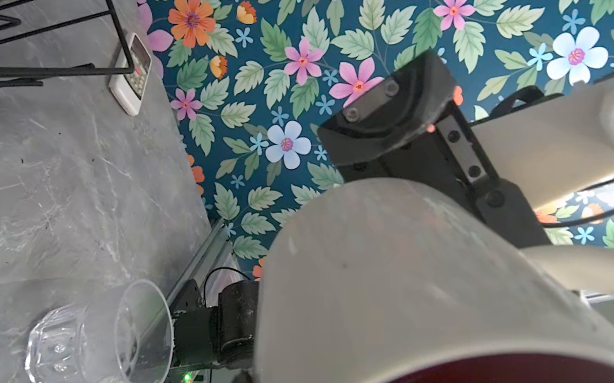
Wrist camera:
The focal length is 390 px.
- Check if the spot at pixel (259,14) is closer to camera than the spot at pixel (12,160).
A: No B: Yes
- A
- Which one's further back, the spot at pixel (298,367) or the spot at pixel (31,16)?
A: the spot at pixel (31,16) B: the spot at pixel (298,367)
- A
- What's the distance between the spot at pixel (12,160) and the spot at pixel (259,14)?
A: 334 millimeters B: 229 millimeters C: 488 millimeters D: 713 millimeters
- C
